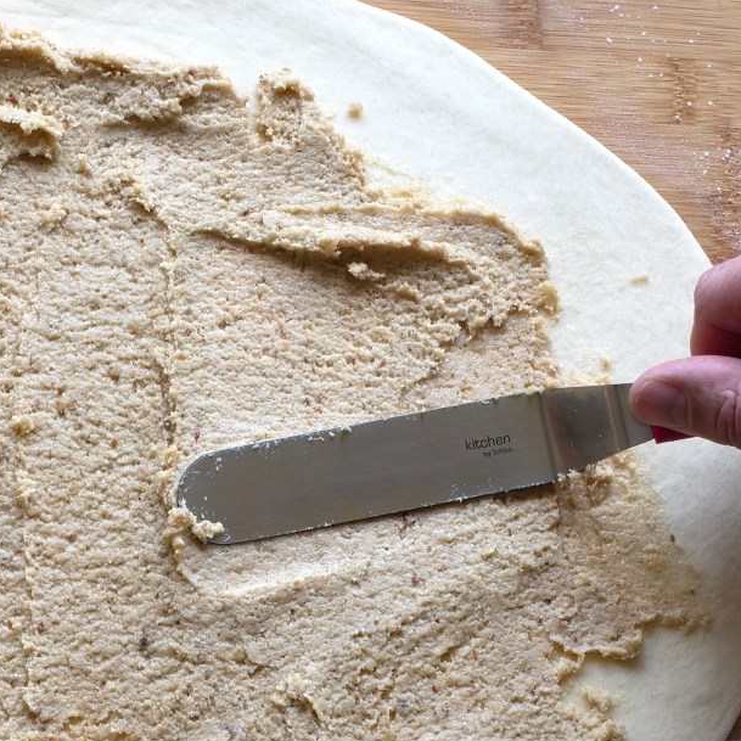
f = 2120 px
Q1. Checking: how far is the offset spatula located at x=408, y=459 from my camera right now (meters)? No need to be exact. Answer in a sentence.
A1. The camera is separated from the offset spatula located at x=408, y=459 by 0.62 meters.

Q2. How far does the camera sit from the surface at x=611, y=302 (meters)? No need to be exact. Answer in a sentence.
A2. The surface at x=611, y=302 lies at roughly 0.65 meters from the camera.

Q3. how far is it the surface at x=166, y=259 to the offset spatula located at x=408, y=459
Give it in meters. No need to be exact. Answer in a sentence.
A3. The segment joining the surface at x=166, y=259 and the offset spatula located at x=408, y=459 has a length of 0.09 meters.

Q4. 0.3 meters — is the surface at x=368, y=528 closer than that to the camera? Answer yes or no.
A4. no

